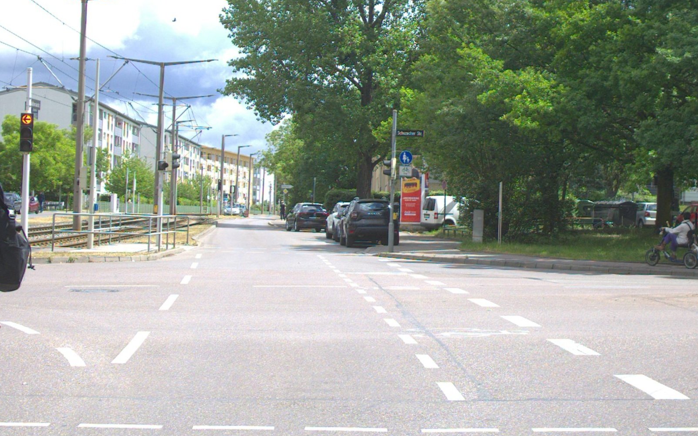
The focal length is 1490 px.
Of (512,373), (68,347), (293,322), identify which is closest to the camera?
(512,373)

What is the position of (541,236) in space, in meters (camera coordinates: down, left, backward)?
(0.57, -6.13, -47.26)

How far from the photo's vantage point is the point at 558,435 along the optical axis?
30.4 ft

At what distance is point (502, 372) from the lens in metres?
12.4

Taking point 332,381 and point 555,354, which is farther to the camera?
point 555,354

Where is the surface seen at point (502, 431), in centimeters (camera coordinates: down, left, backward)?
(133, -96, -931)

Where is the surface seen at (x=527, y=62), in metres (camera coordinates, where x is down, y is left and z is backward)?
(-4.96, -5.72, -47.68)

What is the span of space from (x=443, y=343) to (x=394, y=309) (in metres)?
4.31

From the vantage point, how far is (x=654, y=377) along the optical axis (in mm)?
12026

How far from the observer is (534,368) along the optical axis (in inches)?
499

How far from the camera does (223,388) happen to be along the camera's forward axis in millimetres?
11135

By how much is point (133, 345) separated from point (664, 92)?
1084 inches

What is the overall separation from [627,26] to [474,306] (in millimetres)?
24703

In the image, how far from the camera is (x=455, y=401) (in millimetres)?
10661

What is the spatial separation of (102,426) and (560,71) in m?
39.7

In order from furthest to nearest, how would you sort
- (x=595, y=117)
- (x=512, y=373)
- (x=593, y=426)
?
(x=595, y=117)
(x=512, y=373)
(x=593, y=426)

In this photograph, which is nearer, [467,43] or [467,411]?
[467,411]

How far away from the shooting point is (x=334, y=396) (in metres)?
10.7

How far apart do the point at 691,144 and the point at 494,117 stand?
1058cm

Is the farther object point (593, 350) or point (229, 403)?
point (593, 350)

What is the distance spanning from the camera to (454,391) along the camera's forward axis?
1109 centimetres

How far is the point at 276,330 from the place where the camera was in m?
15.9

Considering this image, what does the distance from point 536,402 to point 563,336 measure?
532 cm
